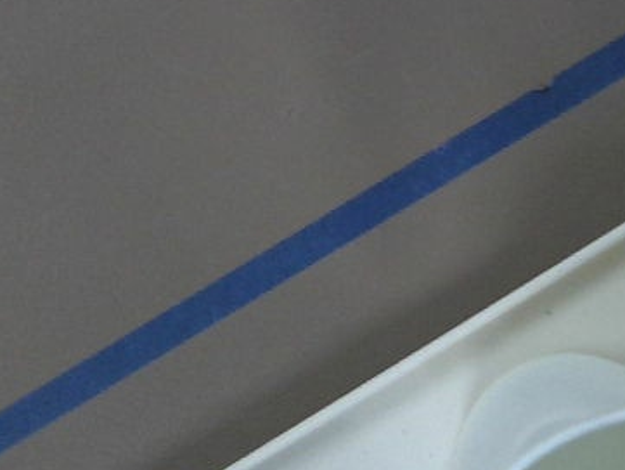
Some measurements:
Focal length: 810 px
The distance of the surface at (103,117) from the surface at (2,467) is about 10 centimeters.
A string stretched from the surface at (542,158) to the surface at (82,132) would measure 13 centimeters.
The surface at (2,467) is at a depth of 23 centimeters.
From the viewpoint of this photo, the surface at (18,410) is 23 centimeters away.
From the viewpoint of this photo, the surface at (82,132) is 23 centimeters away.
